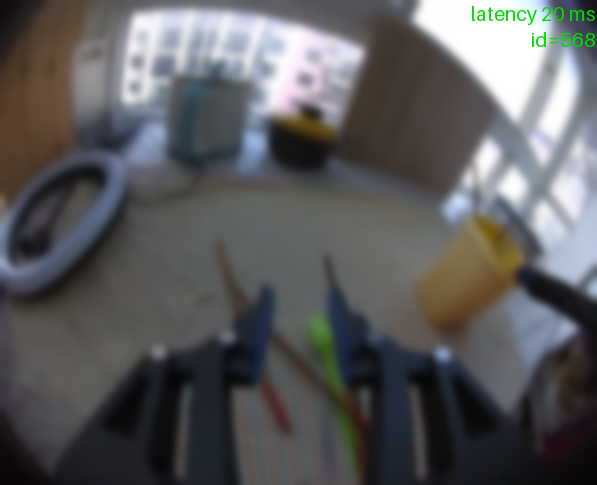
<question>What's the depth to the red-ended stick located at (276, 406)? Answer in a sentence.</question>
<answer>Judging by eye, the red-ended stick located at (276, 406) is 157 mm from the camera.</answer>
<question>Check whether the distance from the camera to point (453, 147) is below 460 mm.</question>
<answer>No.</answer>
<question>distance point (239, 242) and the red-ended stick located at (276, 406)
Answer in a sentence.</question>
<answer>The estimated distance from the red-ended stick located at (276, 406) to point (239, 242) is 190 mm.</answer>
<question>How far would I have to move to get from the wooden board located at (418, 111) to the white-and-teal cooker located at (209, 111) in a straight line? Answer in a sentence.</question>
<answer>The segment joining the wooden board located at (418, 111) and the white-and-teal cooker located at (209, 111) has a length of 522 mm.</answer>
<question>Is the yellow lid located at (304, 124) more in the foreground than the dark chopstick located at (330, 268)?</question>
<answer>No.</answer>
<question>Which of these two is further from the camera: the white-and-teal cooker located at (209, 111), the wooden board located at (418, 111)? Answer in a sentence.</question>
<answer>When the white-and-teal cooker located at (209, 111) and the wooden board located at (418, 111) are compared by camera distance, the farther is the wooden board.</answer>
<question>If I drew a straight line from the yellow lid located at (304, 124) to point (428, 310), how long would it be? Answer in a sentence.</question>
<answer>From the yellow lid located at (304, 124) to point (428, 310) it is 387 mm.</answer>
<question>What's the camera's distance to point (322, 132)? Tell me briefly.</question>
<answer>The photo places point (322, 132) at a depth of 417 mm.</answer>
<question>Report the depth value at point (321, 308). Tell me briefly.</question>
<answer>Point (321, 308) appears at a camera distance of 248 mm.</answer>
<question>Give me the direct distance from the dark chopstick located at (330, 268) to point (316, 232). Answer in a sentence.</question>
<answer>The vector from the dark chopstick located at (330, 268) to point (316, 232) has a length of 66 mm.</answer>
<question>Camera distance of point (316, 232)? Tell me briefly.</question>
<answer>Point (316, 232) appears at a camera distance of 333 mm.</answer>
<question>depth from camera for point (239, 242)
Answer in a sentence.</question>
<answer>Judging by eye, point (239, 242) is 276 mm from the camera.</answer>
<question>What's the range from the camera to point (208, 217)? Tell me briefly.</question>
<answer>The distance between the lens and point (208, 217) is 286 mm.</answer>
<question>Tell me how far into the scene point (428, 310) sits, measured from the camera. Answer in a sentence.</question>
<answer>Seen from the camera, point (428, 310) lies at a depth of 281 mm.</answer>
